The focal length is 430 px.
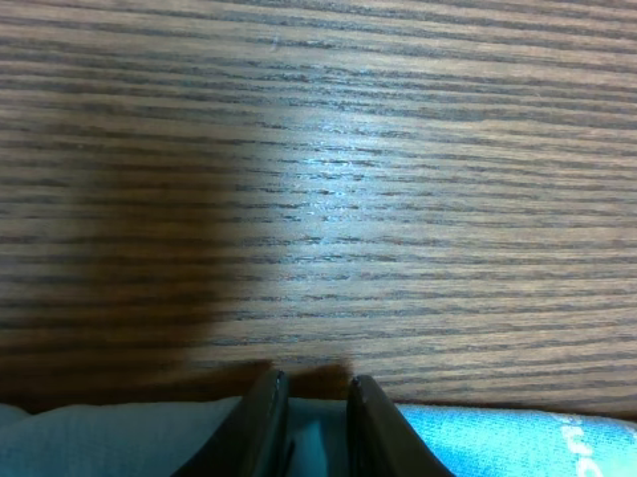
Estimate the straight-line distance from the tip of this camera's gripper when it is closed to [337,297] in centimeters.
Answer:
2.1

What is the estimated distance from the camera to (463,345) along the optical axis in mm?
107

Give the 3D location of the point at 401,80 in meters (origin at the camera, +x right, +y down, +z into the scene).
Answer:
(0.019, -0.036, 0.098)

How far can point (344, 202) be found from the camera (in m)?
0.098

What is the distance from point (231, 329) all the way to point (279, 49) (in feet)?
0.202

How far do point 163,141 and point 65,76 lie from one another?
2.2 centimetres

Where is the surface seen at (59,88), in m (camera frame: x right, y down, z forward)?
(-0.051, -0.030, 0.084)

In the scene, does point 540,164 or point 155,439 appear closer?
point 155,439

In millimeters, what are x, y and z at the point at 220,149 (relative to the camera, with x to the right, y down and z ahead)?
(-21, -19, 91)

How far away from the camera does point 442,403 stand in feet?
0.353

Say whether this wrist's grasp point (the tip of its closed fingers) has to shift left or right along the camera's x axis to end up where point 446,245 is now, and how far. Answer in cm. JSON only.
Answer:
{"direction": "right", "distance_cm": 3.1}

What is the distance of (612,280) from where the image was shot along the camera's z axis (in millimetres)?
115

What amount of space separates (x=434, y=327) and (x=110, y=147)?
0.273 ft

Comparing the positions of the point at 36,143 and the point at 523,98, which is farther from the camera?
the point at 523,98

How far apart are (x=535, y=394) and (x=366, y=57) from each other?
9.6cm

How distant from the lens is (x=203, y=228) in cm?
9.2

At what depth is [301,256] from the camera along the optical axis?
0.097 metres

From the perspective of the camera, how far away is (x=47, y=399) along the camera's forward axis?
0.089 meters

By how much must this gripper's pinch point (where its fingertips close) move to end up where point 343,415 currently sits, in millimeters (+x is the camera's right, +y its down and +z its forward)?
(6, 5, 1)

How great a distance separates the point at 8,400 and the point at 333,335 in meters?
0.069

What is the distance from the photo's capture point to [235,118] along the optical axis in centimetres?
9.2

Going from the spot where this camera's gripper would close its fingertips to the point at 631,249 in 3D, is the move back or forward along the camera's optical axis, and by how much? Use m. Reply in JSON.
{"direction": "forward", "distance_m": 0.020}

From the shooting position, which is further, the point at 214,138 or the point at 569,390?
the point at 569,390

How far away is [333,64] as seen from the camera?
95 millimetres
